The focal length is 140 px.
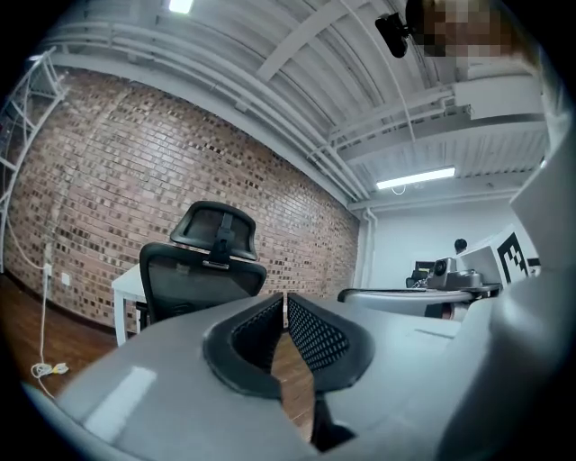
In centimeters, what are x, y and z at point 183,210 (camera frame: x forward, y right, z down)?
(101.3, -92.2, -16.0)

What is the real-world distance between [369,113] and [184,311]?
246.1cm

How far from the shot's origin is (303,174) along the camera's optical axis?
204.3cm

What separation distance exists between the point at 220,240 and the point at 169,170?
3.614 ft

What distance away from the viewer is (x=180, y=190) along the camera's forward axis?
3.256 feet

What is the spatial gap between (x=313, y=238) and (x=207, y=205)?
1841 millimetres

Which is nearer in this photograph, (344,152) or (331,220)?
(344,152)

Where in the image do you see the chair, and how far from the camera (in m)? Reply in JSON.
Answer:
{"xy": [202, 269], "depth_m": 0.435}

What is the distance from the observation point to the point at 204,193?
1.137m

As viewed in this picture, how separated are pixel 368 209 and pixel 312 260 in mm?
1732

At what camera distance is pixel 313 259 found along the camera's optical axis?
2116 mm

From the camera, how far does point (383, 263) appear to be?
2.613 metres

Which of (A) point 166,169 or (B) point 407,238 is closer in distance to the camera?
(A) point 166,169

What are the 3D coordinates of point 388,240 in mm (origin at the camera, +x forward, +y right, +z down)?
(2668, 2290, 285)

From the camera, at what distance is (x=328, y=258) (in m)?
2.392

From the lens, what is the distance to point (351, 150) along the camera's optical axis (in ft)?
6.395

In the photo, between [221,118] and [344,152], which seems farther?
[344,152]

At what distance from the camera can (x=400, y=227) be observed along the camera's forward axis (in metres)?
2.556
